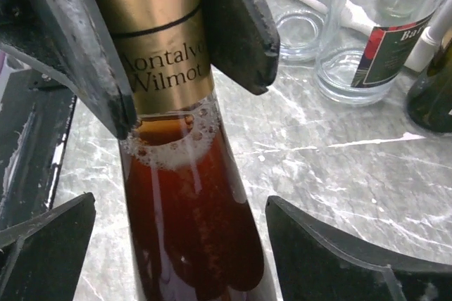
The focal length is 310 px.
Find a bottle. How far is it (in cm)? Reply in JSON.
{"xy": [204, 285], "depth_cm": 10.5}
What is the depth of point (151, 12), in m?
0.079
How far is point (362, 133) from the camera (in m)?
0.346
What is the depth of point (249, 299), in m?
0.114
